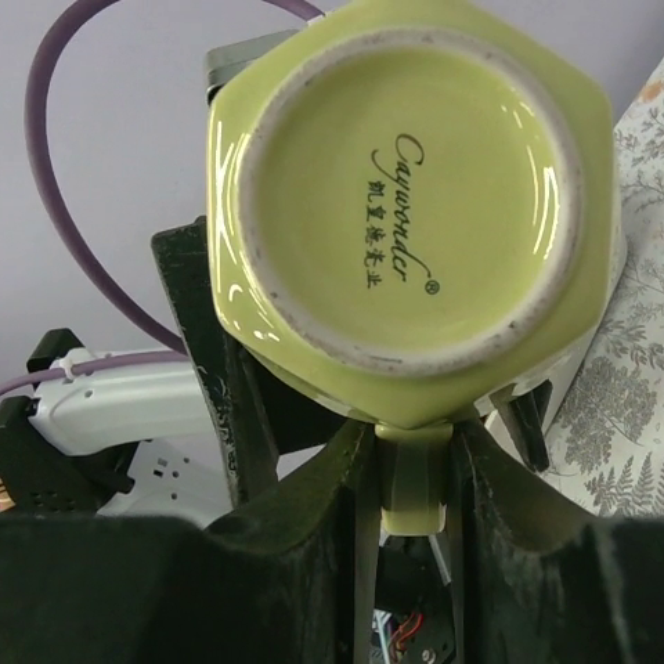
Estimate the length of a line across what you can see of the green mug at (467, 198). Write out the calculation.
Actual size ≈ 5.8 cm
Edges: (263, 362), (601, 92)
Apparent size = √((601 − 263)² + (362 − 92)²) = 433 px
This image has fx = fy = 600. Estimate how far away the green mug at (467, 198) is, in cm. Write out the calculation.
Distance = focal length × actual size / apparent size = 600 × 5.8 / 433 = 8.0 cm
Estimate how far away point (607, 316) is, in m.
0.595
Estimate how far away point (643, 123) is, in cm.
69.2
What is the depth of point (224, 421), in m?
0.197
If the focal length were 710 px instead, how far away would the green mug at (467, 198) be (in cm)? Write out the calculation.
Distance = focal length × actual size / apparent size = 710 × 5.8 / 433 = 9.5 cm
